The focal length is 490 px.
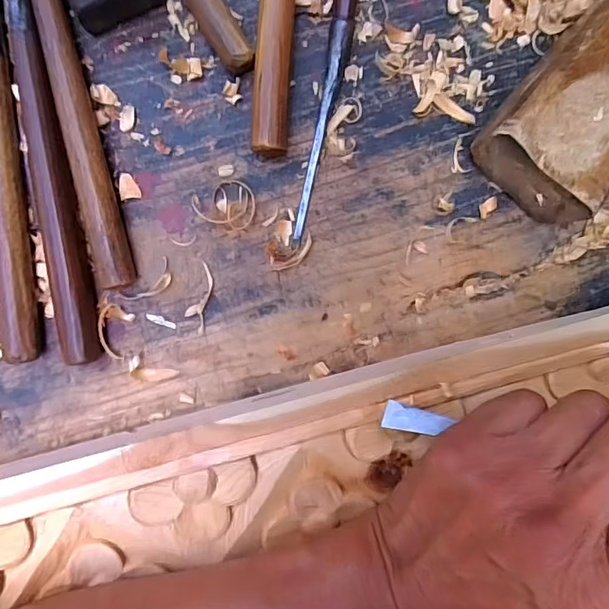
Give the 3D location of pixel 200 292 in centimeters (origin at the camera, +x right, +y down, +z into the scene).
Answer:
(-5.7, -0.7, 26.6)

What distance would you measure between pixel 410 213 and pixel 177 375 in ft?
0.514

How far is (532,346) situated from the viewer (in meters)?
0.258

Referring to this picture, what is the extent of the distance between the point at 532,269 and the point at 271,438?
0.579ft

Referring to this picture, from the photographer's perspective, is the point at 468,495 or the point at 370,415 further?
the point at 370,415

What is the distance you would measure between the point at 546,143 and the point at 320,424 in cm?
17.6

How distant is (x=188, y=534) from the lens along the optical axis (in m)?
0.249

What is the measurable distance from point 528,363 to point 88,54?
0.280 m

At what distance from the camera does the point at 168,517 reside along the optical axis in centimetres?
24.7

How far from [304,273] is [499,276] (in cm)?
11.3

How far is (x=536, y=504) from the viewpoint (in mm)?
174

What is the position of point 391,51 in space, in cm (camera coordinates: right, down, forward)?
(4.8, -13.8, 26.6)

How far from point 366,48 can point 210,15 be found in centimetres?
8.4

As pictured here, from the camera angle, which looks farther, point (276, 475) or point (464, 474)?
point (276, 475)

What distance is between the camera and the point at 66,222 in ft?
0.788

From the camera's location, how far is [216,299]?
10.51 inches

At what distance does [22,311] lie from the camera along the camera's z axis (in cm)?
24.0

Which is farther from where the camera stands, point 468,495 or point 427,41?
point 427,41

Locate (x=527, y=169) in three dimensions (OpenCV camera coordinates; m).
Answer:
(0.111, -0.067, 0.244)

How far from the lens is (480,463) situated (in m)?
0.188

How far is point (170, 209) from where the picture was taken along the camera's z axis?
262mm
